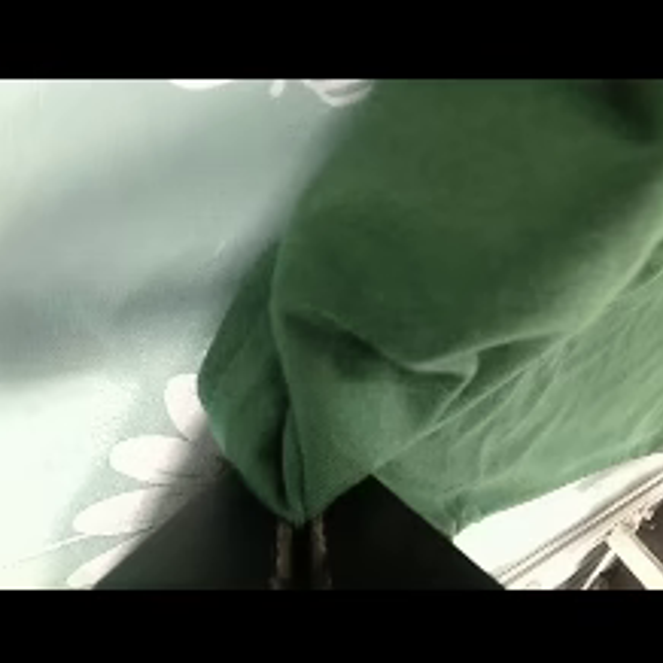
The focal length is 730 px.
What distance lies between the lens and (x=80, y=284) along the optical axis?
5.41 inches

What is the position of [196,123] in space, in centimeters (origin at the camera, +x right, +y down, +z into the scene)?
(-2.5, -3.8, 13.4)

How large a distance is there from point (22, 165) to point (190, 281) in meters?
0.044

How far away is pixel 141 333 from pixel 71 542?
6.3 centimetres

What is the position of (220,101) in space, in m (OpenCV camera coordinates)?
(-0.020, -0.042, 0.135)

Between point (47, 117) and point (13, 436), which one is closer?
point (47, 117)

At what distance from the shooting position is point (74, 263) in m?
0.134

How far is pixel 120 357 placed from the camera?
0.154 metres

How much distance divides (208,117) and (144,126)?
0.013m

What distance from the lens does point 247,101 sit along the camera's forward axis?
139mm

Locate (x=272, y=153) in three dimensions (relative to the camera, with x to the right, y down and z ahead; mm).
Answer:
(-12, -36, 149)

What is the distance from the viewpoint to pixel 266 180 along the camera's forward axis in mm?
152

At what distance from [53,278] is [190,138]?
0.118ft

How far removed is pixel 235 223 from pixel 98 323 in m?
0.035

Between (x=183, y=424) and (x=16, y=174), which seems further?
(x=183, y=424)

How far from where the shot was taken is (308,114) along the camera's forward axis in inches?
5.89

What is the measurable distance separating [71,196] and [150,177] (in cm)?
1.5

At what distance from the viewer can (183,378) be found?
0.560ft

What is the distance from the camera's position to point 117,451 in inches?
6.70

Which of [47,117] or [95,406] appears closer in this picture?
[47,117]

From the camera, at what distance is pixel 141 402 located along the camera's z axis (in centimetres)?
16.6
